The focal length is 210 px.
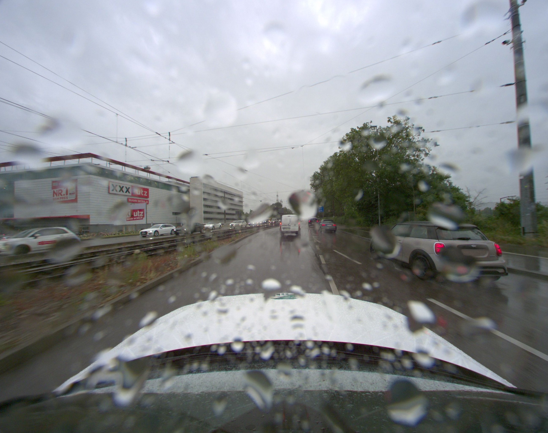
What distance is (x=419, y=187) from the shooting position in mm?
20734

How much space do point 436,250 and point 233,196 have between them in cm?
4739

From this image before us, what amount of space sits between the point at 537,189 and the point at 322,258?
10.7m

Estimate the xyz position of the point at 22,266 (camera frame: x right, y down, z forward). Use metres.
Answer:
(-11.08, 2.20, 8.88)

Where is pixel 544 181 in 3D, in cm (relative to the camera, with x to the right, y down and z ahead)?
(1187, -146, 912)

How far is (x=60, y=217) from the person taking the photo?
214 feet

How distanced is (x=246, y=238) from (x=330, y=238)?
9610mm

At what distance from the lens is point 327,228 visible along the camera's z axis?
2121cm

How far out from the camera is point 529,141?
9.51 meters

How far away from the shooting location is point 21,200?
77.0 meters

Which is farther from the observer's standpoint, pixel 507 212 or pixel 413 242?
pixel 507 212

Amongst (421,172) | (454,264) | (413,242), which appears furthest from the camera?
(421,172)

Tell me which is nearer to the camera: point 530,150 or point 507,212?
point 530,150

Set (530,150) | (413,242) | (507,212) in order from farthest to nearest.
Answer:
(507,212), (530,150), (413,242)

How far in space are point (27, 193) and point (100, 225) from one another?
3131 centimetres

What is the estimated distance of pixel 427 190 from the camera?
63.6ft

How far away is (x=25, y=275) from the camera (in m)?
6.82

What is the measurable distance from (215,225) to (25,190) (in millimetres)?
91662

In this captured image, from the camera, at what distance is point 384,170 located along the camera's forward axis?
20.4 m

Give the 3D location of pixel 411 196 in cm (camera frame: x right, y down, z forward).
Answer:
(1435, -200, 2203)

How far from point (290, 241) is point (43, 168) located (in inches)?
4196

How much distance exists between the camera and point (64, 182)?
72669mm
